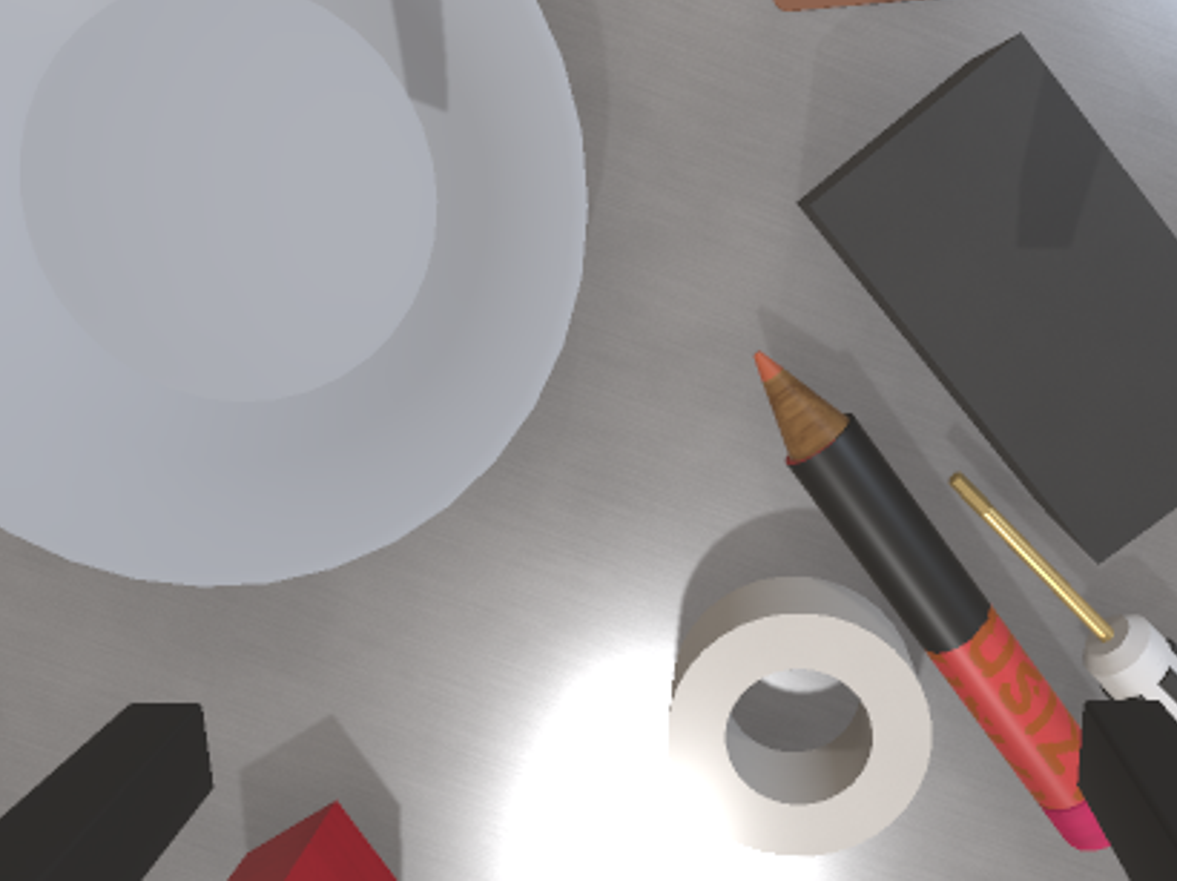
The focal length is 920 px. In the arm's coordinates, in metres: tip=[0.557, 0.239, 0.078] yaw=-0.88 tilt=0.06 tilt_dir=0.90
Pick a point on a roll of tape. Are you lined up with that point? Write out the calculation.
Roll of tape: at (819, 779)
Going straight down, the gripper lands at: (683, 482)
Offset right in the picture: about 0.030 m
Offset up in the picture: about -0.067 m
Picture right, in the arm's axes = (cos(yaw), sin(yaw)) = (cos(-0.88), sin(-0.88)) = (0.637, -0.771)
Picture up, in the arm's axes = (-sin(yaw), cos(yaw)) = (0.771, 0.637)
Move = offset right * picture right + offset up * picture up = 0.030 * (0.637, -0.771) + (-0.067) * (0.771, 0.637) = (-0.033, -0.066) m
New position = tip + move = (0.557, 0.239) + (-0.033, -0.066) = (0.524, 0.173) m
Length of the move = sqrt((-0.033)^2 + (-0.066)^2) = 0.074 m
Lined up (within 0.02 m)? 0.074 >= 0.02, so no
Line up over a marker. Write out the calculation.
Marker: at (934, 598)
Going straight down, the gripper lands at: (683, 482)
Offset right in the picture: about 0.054 m
Offset up in the picture: about -0.020 m
Picture right, in the arm's axes = (cos(yaw), sin(yaw)) = (cos(-0.88), sin(-0.88)) = (0.637, -0.771)
Picture up, in the arm's axes = (-sin(yaw), cos(yaw)) = (0.771, 0.637)
Move = offset right * picture right + offset up * picture up = 0.054 * (0.637, -0.771) + (-0.020) * (0.771, 0.637) = (0.019, -0.054) m
New position = tip + move = (0.557, 0.239) + (0.019, -0.054) = (0.576, 0.185) m
Length of the move = sqrt(0.019^2 + (-0.054)^2) = 0.057 m
Lined up before the move (within 0.02 m)? 0.057 >= 0.02, so no
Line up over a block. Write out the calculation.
Block: at (1052, 299)
Going straight down, the gripper lands at: (683, 482)
Offset right in the picture: about 0.070 m
Offset up in the picture: about 0.046 m
Picture right, in the arm's axes = (cos(yaw), sin(yaw)) = (cos(-0.88), sin(-0.88)) = (0.637, -0.771)
Picture up, in the arm's axes = (-sin(yaw), cos(yaw)) = (0.771, 0.637)
Move = offset right * picture right + offset up * picture up = 0.070 * (0.637, -0.771) + 0.046 * (0.771, 0.637) = (0.080, -0.025) m
New position = tip + move = (0.557, 0.239) + (0.080, -0.025) = (0.637, 0.214) m
Length of the move = sqrt(0.080^2 + (-0.025)^2) = 0.084 m
Lined up before the move (within 0.02 m)? 0.084 >= 0.02, so no
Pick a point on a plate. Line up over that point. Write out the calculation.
Plate: at (251, 179)
Going straight down, the gripper lands at: (683, 482)
Offset right in the picture: about -0.092 m
Offset up in the picture: about 0.069 m
Picture right, in the arm's axes = (cos(yaw), sin(yaw)) = (cos(-0.88), sin(-0.88)) = (0.637, -0.771)
Picture up, in the arm's axes = (-sin(yaw), cos(yaw)) = (0.771, 0.637)
Move = offset right * picture right + offset up * picture up = -0.092 * (0.637, -0.771) + 0.069 * (0.771, 0.637) = (-0.005, 0.115) m
New position = tip + move = (0.557, 0.239) + (-0.005, 0.115) = (0.552, 0.354) m
Length of the move = sqrt((-0.005)^2 + 0.115^2) = 0.115 m
Lined up before the move (within 0.02 m)? 0.115 >= 0.02, so no
